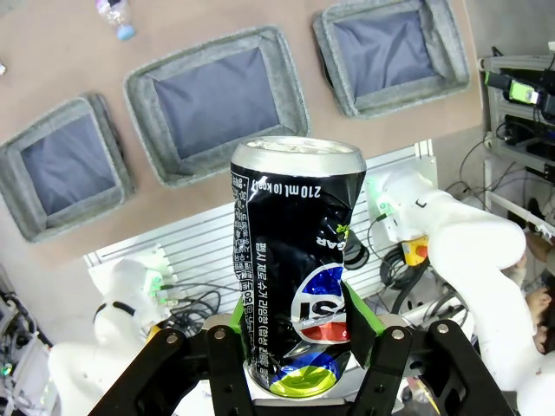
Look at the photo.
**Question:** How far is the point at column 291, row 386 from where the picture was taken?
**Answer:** approximately 4.7 inches

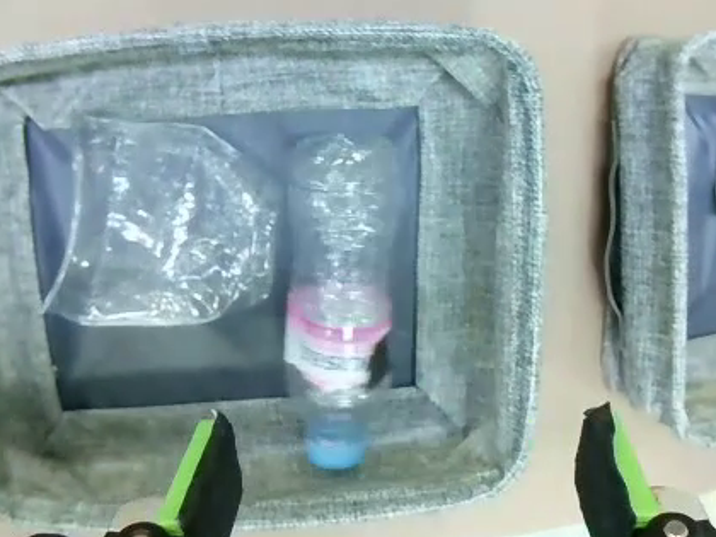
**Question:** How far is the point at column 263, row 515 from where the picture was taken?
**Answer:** approximately 10.8 inches

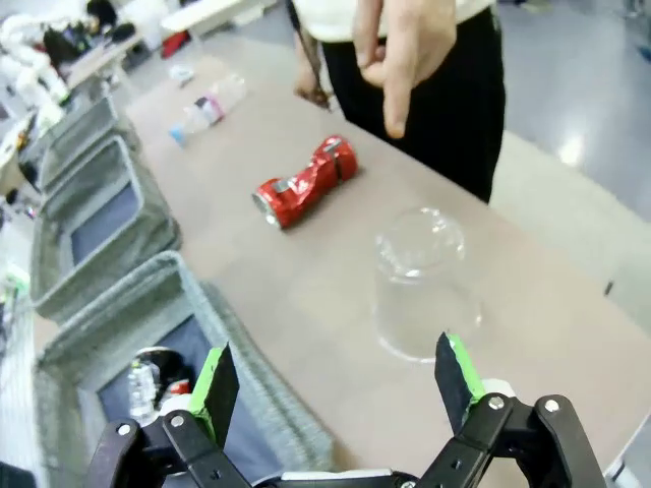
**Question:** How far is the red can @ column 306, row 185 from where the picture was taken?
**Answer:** approximately 15.8 inches

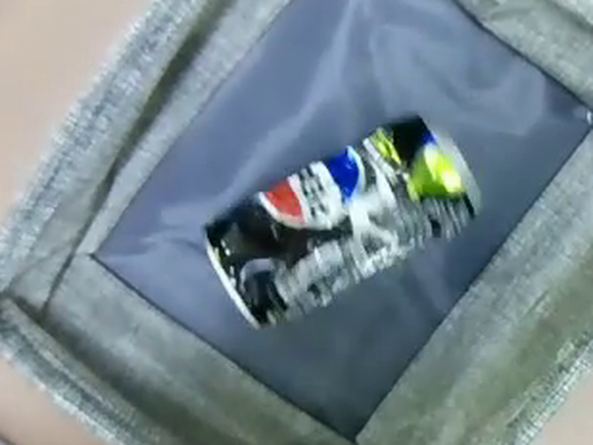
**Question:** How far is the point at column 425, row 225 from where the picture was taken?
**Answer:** approximately 11.7 inches

